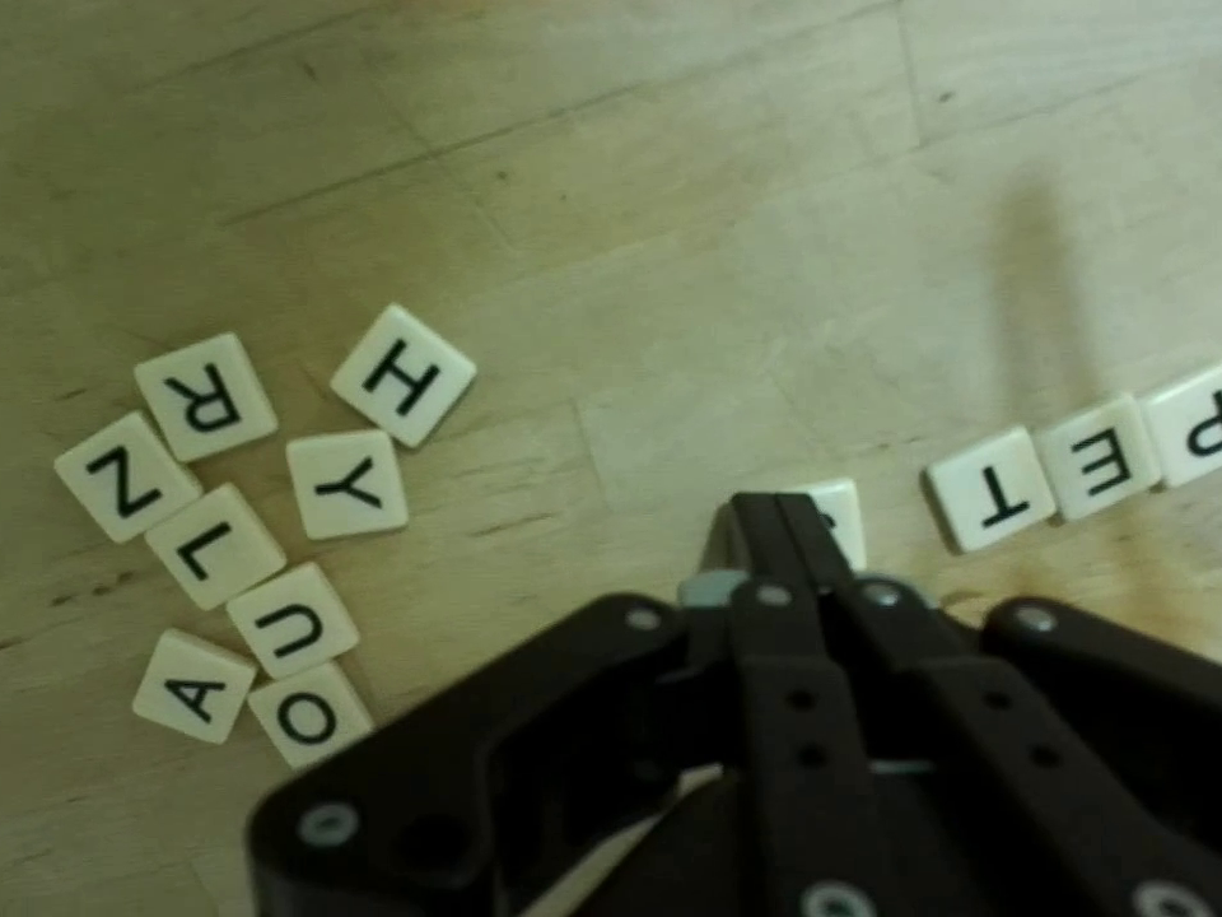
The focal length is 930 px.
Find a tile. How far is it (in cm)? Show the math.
Pixel: (199, 676)
Endpoints: (147, 668), (240, 707)
Apparent size = sqrt((240 - 147)^2 + (707 - 668)^2) = 101 px
Actual size: about 1.9 cm
Depth = focal length * actual size / apparent size = 930 * 1.9 / 101 = 17.5 cm
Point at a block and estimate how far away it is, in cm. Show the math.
Pixel: (130, 485)
Endpoints: (98, 431), (157, 522)
Apparent size = sqrt((157 - 98)^2 + (522 - 431)^2) = 108 px
Actual size: about 1.9 cm
Depth = focal length * actual size / apparent size = 930 * 1.9 / 108 = 16.4 cm
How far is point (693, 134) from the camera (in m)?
0.15
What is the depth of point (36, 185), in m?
0.15
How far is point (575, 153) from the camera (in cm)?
15.4
